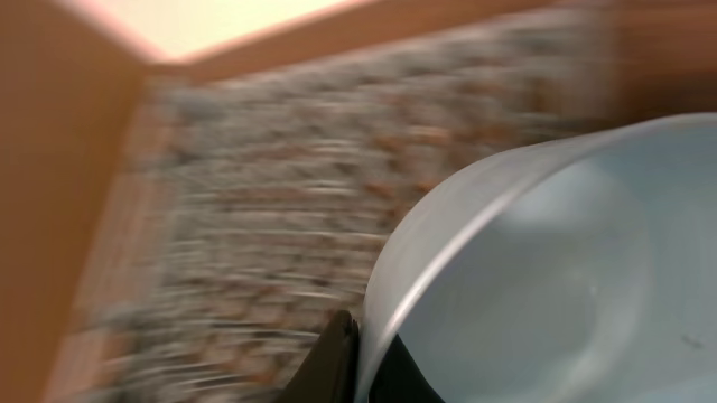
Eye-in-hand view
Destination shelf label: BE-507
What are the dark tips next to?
The rim of a pale bowl
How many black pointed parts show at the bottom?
Two
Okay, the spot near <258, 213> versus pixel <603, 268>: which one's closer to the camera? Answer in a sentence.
Pretty sure it's pixel <603, 268>.
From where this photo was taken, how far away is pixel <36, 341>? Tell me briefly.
About 52.0cm.
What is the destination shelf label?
The destination shelf label is BE-507.
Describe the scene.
A smooth, pale grey-blue bowl fills the right side of the view, with black gripper tips at its rim. Behind it is a blurry, patchy grey and brown surface bordered by orange-brown areas.
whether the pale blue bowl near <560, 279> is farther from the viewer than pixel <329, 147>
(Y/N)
N
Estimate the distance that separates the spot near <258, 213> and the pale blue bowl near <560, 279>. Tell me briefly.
Roughly 35.7cm in a straight line.
